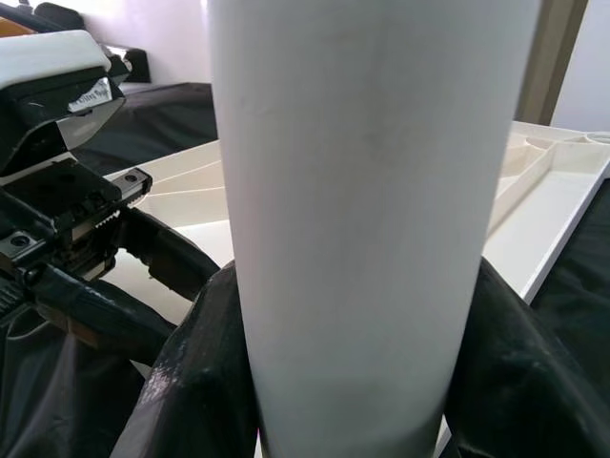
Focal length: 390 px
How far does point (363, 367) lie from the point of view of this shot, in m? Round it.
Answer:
~0.05 meters.
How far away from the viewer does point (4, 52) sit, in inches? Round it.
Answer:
~4 inches.
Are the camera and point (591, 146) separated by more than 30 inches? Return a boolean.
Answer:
False
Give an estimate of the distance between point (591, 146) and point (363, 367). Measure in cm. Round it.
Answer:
~39 centimeters.
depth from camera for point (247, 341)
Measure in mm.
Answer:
~61 millimeters.
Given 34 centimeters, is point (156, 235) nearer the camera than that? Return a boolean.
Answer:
True
